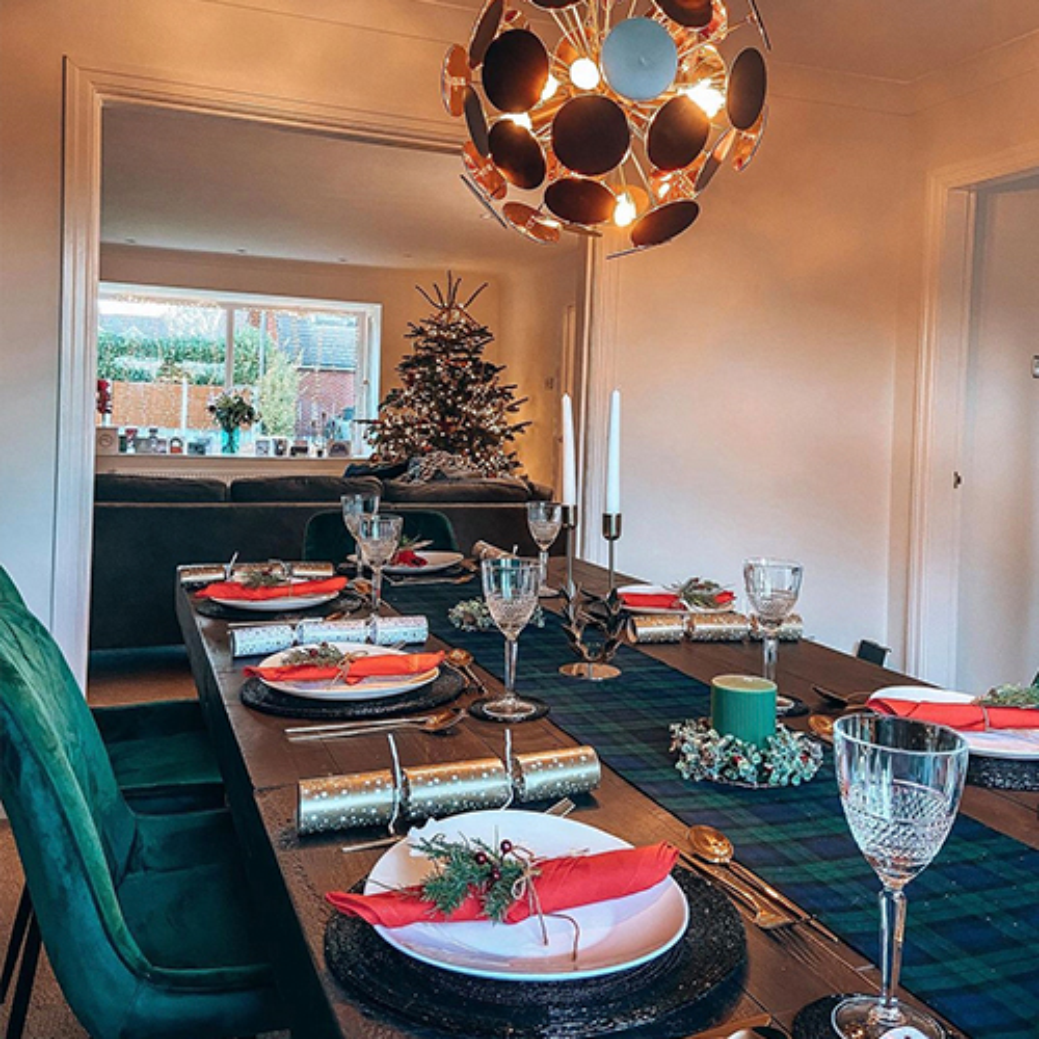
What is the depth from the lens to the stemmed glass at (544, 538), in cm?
188.1
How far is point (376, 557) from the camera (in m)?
1.79
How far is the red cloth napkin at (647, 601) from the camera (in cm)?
202.1
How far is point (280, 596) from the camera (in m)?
1.86
